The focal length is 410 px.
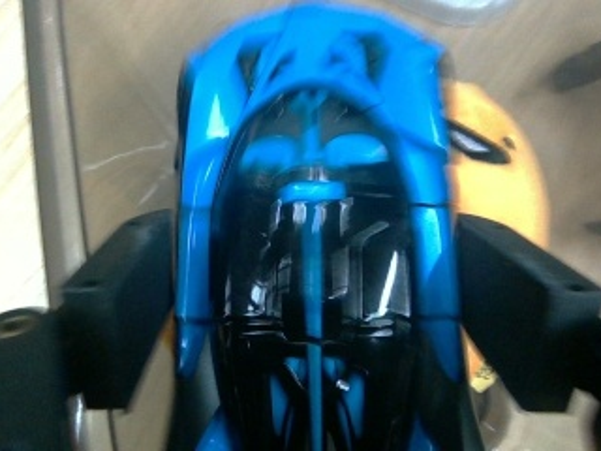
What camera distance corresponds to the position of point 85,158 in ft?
0.75

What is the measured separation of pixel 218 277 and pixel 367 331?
32mm

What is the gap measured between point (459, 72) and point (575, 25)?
0.254 feet

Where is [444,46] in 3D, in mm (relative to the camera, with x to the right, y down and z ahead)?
(85, -107, 248)

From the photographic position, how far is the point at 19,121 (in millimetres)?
232

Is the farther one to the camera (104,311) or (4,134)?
(4,134)

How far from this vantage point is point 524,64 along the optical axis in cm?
24.7

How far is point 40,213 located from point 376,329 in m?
0.21

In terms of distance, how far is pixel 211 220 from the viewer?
0.09 meters

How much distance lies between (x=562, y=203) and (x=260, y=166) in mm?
205

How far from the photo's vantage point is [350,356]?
0.08 m

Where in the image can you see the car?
(504, 160)

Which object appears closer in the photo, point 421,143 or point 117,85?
point 421,143

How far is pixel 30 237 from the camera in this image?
216 mm

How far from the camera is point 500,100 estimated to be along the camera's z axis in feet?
0.79

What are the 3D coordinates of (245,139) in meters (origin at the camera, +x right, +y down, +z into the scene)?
(-0.012, -0.019, 0.089)

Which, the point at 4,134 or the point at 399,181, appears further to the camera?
the point at 4,134

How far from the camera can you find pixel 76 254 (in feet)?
0.70
